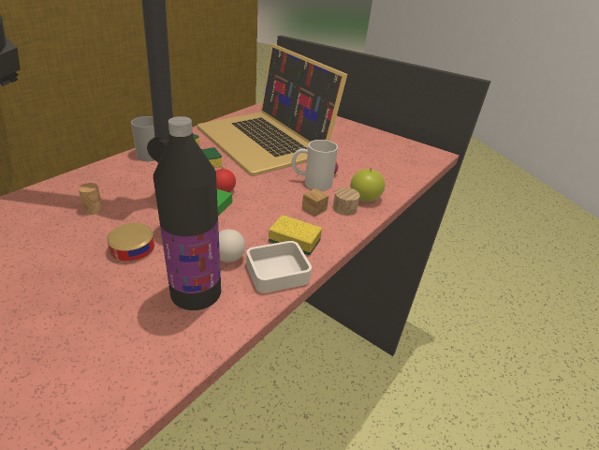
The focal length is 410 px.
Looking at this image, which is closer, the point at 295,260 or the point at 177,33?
the point at 295,260

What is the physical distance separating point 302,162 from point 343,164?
0.11 m

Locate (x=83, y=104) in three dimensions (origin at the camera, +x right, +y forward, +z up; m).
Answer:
(-0.593, 1.077, 0.331)

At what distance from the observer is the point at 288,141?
120.1 cm

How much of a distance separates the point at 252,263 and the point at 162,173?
25.6cm

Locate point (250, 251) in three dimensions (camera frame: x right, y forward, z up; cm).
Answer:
(-9.2, 75.7, -5.0)

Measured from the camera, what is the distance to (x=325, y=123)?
1.13m

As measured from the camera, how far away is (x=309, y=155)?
0.97 metres

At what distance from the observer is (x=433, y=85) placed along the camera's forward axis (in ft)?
3.91

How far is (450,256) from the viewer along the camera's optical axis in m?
2.37

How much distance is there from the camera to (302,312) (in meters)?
1.93

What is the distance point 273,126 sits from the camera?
128.3cm

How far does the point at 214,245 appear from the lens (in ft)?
2.03

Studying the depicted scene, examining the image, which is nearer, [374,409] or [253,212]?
[253,212]

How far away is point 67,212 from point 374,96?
949 millimetres

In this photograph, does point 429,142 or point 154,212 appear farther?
point 429,142

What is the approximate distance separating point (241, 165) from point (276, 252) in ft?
1.21
